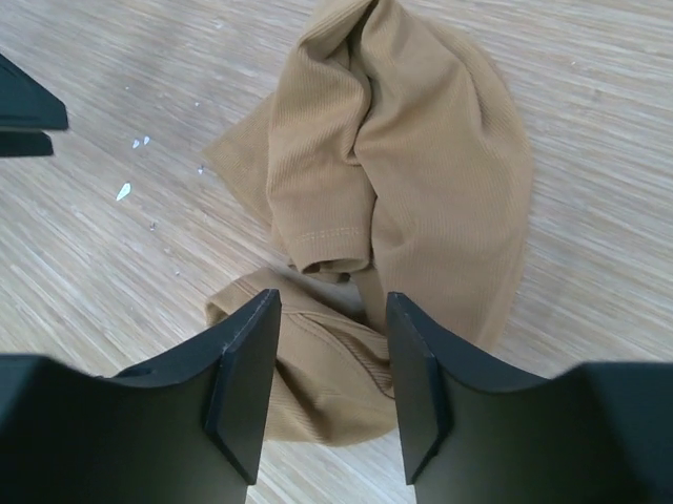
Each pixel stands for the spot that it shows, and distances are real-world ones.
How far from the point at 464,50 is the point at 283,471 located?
0.245 metres

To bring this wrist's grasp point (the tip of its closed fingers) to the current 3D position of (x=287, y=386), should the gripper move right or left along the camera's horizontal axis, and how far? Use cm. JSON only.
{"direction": "left", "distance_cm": 2.2}

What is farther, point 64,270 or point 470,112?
point 64,270

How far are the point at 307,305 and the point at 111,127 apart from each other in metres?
0.262

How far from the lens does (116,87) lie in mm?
356

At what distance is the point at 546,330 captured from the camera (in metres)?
0.206

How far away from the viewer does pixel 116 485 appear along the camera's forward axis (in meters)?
0.047

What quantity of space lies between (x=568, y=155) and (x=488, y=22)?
0.103 m

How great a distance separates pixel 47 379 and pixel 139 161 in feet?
1.082

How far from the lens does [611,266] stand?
0.666ft

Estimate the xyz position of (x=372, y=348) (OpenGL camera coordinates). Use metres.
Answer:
(0.015, -0.043, -0.183)

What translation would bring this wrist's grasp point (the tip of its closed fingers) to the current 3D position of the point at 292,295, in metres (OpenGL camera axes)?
(-0.020, -0.005, -0.063)

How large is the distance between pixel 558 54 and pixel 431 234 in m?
0.152

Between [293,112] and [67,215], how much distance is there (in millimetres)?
240

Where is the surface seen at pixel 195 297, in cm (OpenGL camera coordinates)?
(-9.7, -3.1, -27.8)

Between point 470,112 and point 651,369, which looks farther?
point 470,112

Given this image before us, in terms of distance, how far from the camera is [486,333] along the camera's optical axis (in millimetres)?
178

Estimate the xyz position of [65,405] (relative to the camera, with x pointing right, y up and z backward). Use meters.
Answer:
(-0.025, -0.014, -0.038)

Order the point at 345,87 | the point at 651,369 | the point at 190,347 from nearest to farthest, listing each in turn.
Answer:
the point at 651,369 → the point at 190,347 → the point at 345,87

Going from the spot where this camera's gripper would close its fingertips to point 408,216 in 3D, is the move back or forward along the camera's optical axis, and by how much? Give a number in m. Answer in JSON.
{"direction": "forward", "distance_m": 0.033}

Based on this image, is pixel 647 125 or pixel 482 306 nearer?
pixel 482 306

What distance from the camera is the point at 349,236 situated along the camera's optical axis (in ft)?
0.634

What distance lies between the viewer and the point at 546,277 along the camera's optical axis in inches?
8.33

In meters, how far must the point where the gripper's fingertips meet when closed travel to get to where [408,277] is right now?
0.043

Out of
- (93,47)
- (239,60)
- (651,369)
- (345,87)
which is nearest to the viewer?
(651,369)

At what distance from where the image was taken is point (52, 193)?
1.148 ft

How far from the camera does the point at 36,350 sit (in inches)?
12.32
